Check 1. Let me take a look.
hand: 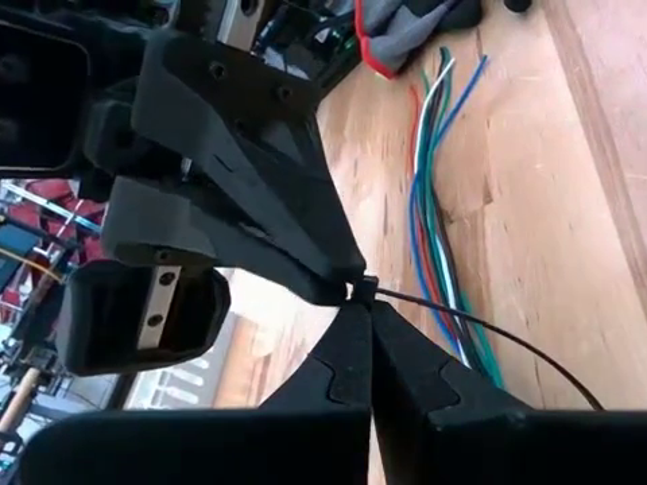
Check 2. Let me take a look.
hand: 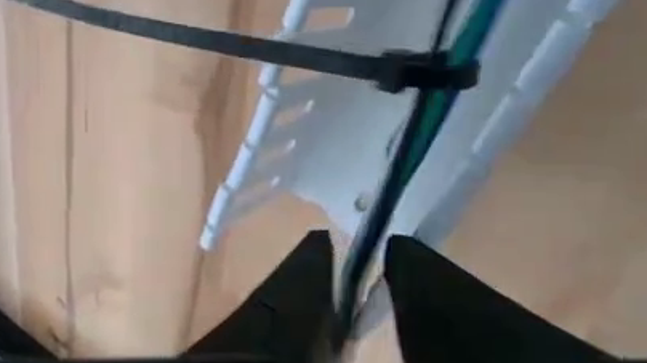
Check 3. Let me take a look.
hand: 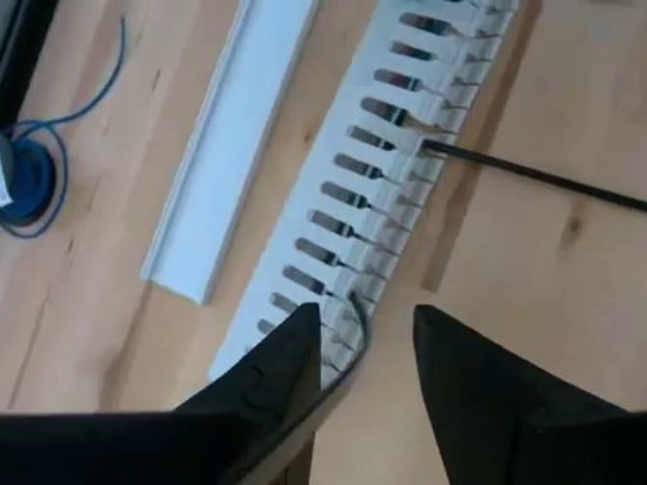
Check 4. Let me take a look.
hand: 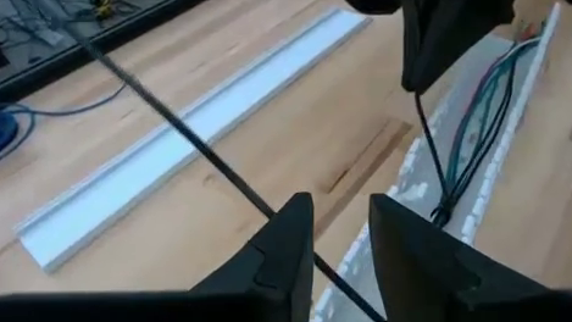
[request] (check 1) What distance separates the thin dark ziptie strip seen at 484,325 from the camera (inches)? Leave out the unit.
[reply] 6.5
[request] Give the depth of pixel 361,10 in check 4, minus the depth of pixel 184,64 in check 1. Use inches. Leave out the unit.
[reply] 8.1
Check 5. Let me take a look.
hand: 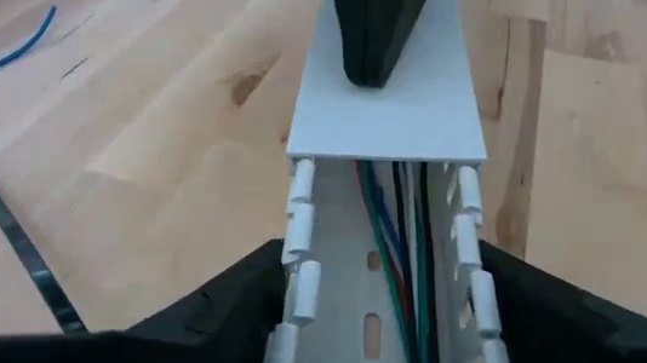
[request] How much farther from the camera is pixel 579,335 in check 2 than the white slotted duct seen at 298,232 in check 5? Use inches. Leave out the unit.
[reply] 2.3
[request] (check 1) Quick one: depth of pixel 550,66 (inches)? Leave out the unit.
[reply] 8.6
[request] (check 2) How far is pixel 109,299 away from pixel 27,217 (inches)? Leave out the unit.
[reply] 2.7
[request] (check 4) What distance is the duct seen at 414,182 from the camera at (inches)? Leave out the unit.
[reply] 11.1
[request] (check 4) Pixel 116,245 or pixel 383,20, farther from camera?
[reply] pixel 383,20
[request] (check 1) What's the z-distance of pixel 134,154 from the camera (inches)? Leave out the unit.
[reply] 5.8
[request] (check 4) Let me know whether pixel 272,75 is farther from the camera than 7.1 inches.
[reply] Yes
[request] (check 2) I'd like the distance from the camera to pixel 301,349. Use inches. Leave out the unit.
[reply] 2.5
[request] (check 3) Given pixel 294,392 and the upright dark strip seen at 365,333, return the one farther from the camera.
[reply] upright dark strip seen at 365,333
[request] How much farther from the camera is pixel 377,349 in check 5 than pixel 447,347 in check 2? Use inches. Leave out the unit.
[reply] 1.3
